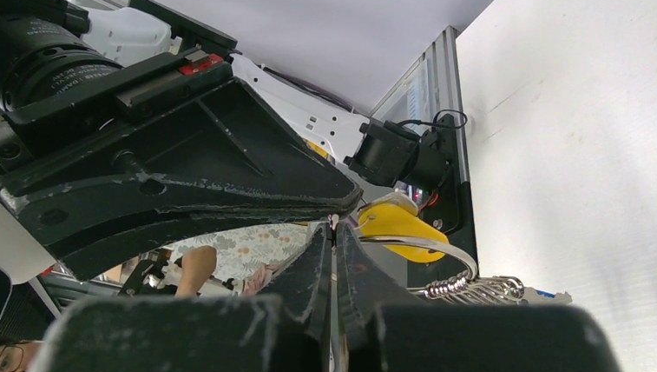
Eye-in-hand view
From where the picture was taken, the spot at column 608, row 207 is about 312 mm away.
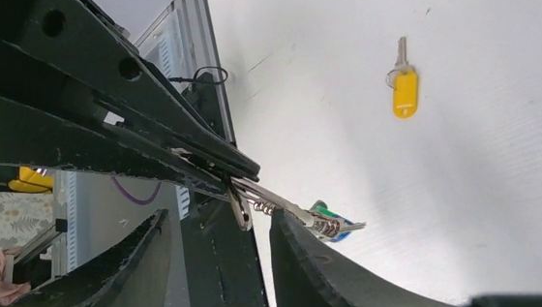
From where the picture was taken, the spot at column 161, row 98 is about 154 mm away.
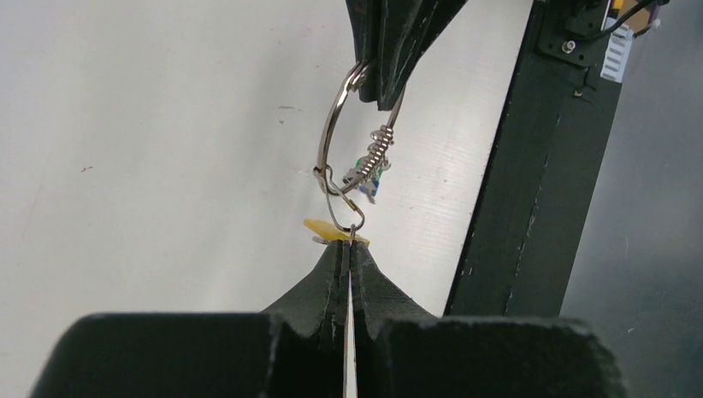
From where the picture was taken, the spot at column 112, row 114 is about 387 mm away.
